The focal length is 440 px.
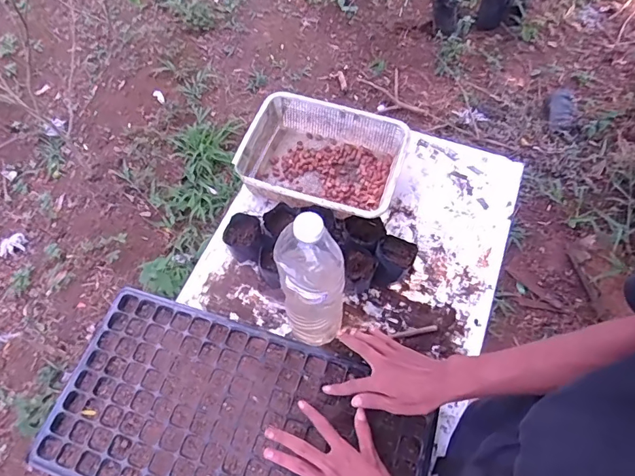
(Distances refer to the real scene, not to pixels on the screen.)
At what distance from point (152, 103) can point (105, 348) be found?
4.961 feet

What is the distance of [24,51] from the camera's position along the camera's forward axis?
2277mm

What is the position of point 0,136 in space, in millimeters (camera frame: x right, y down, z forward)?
(-1441, -459, 1985)

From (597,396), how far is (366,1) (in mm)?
2262

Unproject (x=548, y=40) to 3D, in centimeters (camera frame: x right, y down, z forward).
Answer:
(107.6, -92.0, 209.5)

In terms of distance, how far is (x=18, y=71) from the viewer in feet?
7.237

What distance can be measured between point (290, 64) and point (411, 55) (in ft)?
1.894

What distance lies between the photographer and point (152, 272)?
56.90 inches

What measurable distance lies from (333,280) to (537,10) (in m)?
2.302

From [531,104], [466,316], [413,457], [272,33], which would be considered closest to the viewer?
[413,457]

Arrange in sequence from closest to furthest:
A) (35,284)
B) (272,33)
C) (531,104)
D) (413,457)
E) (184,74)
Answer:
(413,457) < (35,284) < (531,104) < (184,74) < (272,33)

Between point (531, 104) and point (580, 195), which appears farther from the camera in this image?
point (531, 104)

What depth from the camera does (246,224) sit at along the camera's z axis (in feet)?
2.507

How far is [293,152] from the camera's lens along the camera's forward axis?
35.52 inches

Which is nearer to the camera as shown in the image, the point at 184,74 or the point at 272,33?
the point at 184,74

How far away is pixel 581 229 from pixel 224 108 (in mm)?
1489

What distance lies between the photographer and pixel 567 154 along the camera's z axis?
1.671 m

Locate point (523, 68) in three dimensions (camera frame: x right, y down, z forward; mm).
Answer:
(910, -748, 1985)

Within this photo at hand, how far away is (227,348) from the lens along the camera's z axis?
67.8 centimetres

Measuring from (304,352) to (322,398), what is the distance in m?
0.072

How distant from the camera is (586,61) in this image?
206.2 cm

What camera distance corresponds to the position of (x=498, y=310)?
145.3cm

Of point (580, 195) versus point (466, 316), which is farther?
point (580, 195)
